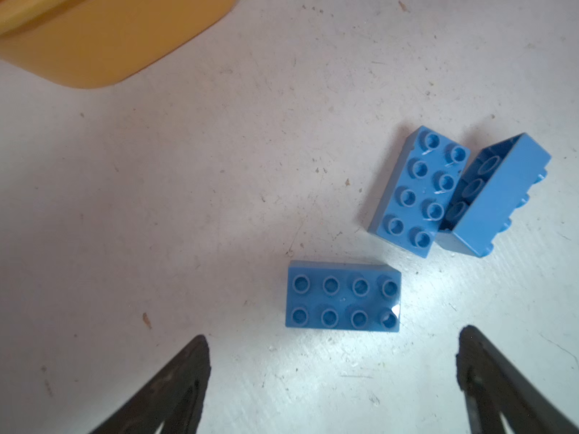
In this picture, how far from the camera is point (x=546, y=316) in centimetres? Return JSON.
=> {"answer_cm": 14.0}
How far does the camera sit from point (x=402, y=131) in centimetres? Return JSON.
=> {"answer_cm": 14.8}
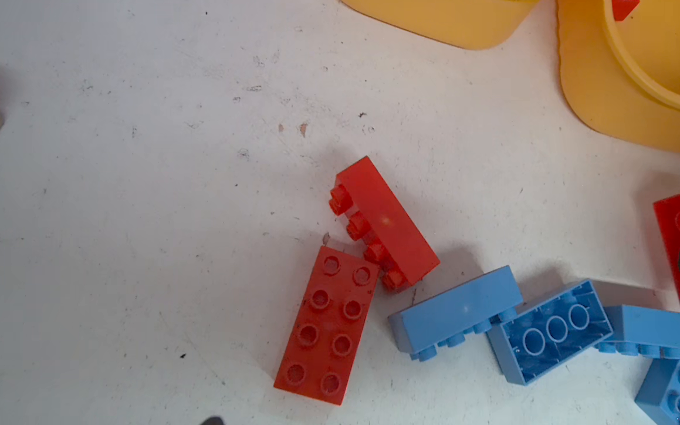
In this picture, how far from the camera is point (x=90, y=251) in centimetres? Return JSON.
=> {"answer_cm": 21.3}
How far does the camera sit from point (x=87, y=66) in centimetres? Return JSON.
=> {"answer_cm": 23.9}
